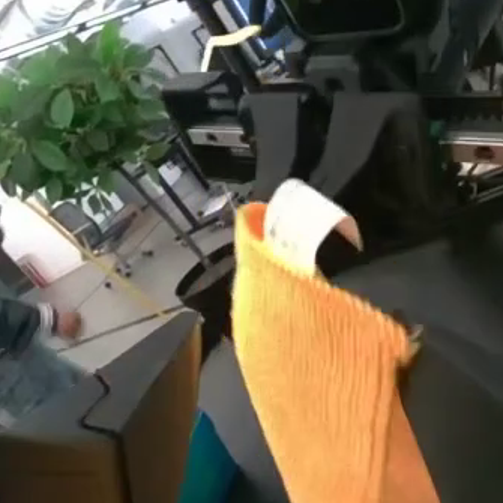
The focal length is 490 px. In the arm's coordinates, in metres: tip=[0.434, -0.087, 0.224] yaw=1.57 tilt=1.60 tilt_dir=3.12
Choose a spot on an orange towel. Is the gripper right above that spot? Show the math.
Orange towel: pixel (325, 350)
Spot straight below the gripper: (329, 383)
Gap right in the image ≈ 0.003 m
Gap up in the image ≈ 0.004 m
Image right, in the arm's axes = (cos(yaw), sin(yaw)) = (cos(1.57), sin(1.57)) = (0.001, 1.000)
Image up, in the arm's axes = (-sin(yaw), cos(yaw)) = (-1.000, 0.001)
Move = gap right * image right + gap up * image up = 0.003 * (0.001, 1.000) + 0.004 * (-1.000, 0.001) = (-0.004, 0.003) m
Target = tip + move = (0.434, -0.087) + (-0.004, 0.003) = (0.430, -0.084) m
Length of the move = sqrt((-0.004)^2 + 0.003^2) = 0.005 m
Lined up (within 0.02 m)? 0.005 < 0.02, so yes
